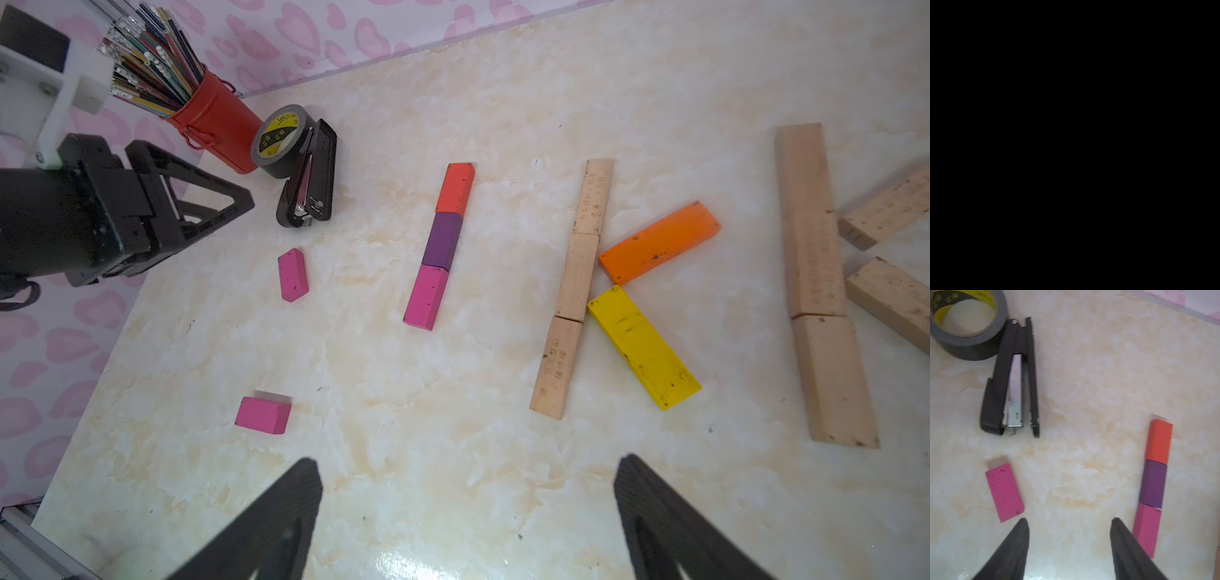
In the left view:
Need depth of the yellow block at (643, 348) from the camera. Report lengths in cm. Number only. 24.9
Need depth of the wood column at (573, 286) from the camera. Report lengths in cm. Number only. 28.3
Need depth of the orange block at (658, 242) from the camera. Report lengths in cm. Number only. 27.1
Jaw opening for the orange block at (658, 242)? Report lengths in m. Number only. 0.032
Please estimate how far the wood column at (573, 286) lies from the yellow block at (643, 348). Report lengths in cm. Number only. 7.0
